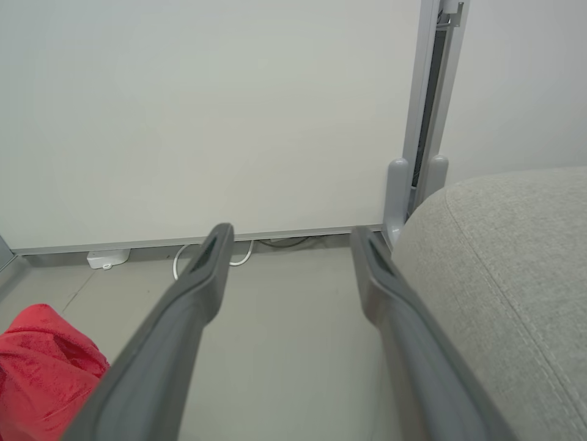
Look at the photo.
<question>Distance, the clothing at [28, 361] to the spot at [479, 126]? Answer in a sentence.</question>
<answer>It's about 0.712 m.</answer>
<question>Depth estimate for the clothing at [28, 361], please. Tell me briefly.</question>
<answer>Looks like 0.223 m.</answer>
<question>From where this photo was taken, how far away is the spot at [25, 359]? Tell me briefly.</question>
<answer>0.222 m.</answer>
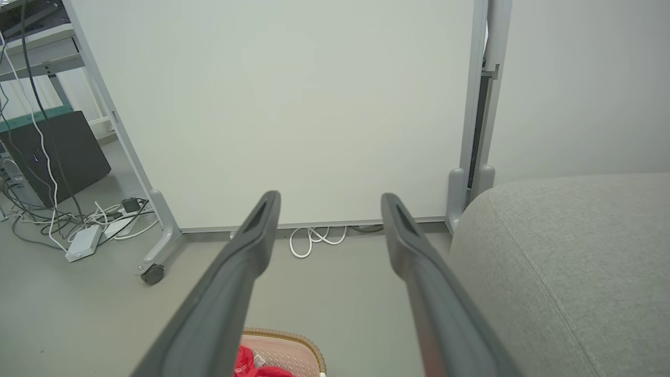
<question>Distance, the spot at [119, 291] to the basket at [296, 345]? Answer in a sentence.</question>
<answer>It's about 0.717 m.</answer>
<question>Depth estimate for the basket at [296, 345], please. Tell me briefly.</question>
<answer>Looks like 0.430 m.</answer>
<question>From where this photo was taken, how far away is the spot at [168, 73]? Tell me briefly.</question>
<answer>0.656 m.</answer>
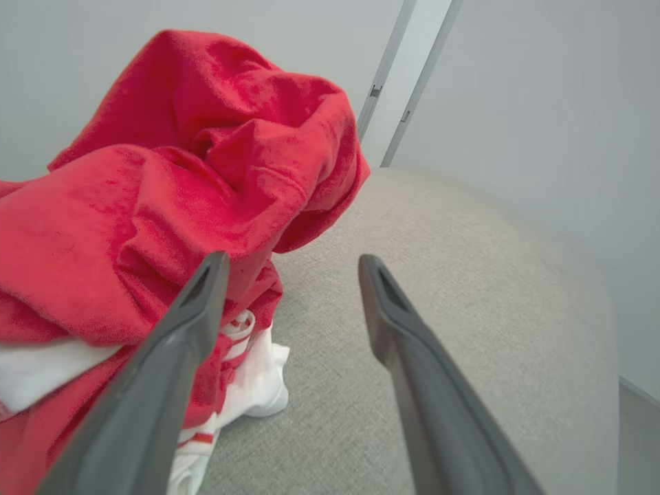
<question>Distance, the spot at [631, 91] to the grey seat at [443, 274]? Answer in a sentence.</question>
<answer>It's about 0.665 m.</answer>
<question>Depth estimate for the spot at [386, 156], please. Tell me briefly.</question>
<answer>Looks like 1.115 m.</answer>
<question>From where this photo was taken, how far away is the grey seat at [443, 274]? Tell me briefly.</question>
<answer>0.381 m.</answer>
